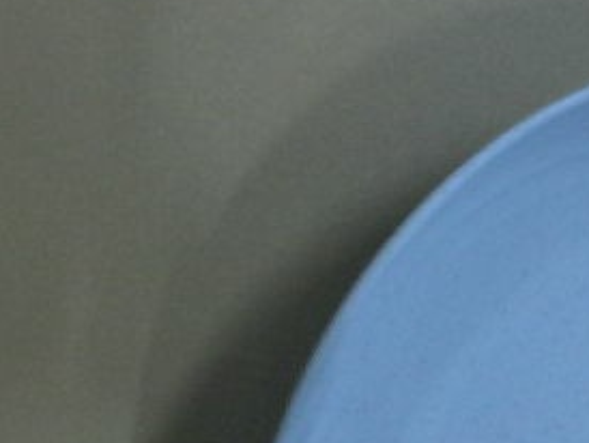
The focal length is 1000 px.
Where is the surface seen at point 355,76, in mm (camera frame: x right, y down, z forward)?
(12, -30, 204)

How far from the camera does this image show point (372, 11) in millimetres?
205

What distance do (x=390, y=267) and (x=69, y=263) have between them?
0.200 feet

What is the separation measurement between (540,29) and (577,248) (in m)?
0.049

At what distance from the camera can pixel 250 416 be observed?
0.198m

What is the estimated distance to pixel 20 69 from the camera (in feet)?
0.589

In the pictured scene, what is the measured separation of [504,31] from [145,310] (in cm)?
9.8

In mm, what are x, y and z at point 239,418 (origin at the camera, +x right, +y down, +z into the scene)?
(-11, 39, 197)

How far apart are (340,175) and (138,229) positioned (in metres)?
0.043

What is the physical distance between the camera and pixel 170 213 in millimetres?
191

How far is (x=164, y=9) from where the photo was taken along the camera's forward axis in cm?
18.9

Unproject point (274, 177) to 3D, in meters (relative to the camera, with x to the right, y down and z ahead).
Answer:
(-0.004, -0.009, 0.198)

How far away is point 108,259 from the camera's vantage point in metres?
0.187

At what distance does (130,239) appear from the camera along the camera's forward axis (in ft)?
0.618

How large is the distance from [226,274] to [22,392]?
0.044 metres

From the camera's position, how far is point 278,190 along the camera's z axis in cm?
19.8

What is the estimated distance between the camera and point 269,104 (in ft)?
0.648
